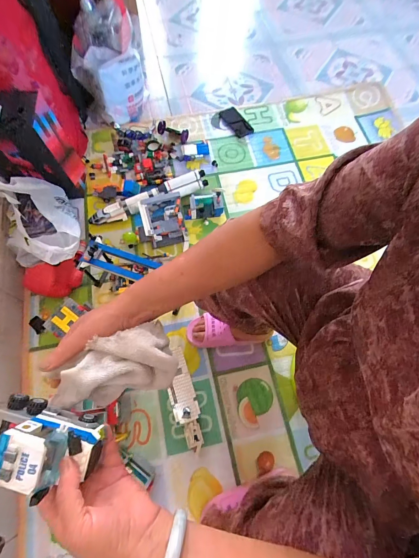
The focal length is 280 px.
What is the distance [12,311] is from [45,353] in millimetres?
156

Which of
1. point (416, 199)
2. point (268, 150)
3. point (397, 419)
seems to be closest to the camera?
point (416, 199)

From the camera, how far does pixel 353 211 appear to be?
27.3 centimetres

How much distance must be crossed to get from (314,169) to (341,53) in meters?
0.598

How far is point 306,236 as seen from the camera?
1.018 ft

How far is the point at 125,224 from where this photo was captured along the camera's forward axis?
0.985 m

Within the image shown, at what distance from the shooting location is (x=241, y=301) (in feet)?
1.592

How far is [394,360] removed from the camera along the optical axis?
10.29 inches

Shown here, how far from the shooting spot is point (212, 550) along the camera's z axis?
271mm

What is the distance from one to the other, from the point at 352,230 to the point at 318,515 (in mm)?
353

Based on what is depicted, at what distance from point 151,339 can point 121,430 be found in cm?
53.1

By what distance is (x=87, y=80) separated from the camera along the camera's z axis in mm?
1104

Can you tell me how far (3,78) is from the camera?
0.785 metres

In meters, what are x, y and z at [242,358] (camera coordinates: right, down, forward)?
(0.097, 0.231, 0.828)

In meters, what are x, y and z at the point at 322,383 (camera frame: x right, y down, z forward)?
(0.155, 0.144, 0.389)

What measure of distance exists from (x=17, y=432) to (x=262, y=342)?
0.666 m

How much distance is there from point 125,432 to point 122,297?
0.544 m

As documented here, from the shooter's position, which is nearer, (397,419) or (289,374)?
(397,419)

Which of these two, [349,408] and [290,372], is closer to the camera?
[349,408]

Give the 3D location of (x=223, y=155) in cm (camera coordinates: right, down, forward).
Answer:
(5.6, -48.6, 111.4)

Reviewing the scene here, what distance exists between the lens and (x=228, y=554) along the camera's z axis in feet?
0.891

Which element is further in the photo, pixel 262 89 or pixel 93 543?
pixel 262 89

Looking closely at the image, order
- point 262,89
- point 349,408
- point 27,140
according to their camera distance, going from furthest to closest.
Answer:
1. point 262,89
2. point 27,140
3. point 349,408
